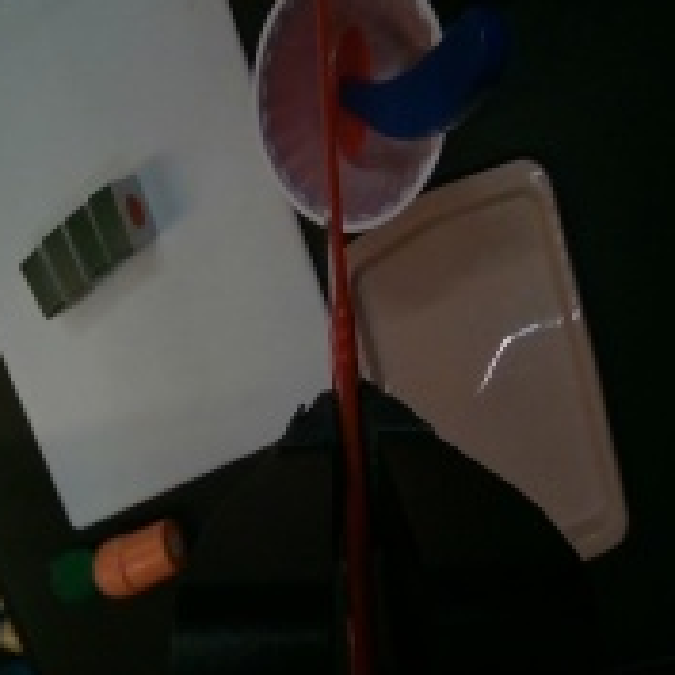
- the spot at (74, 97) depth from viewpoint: 16.5 in
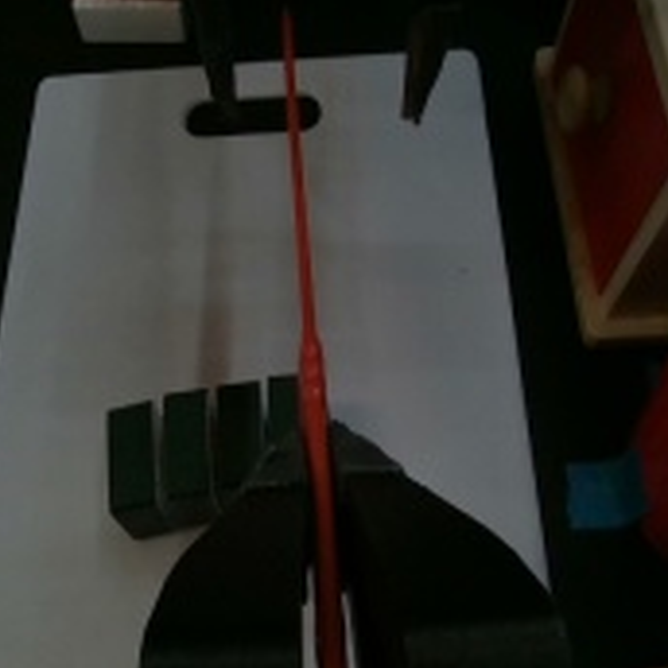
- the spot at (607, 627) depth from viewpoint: 10.1 in
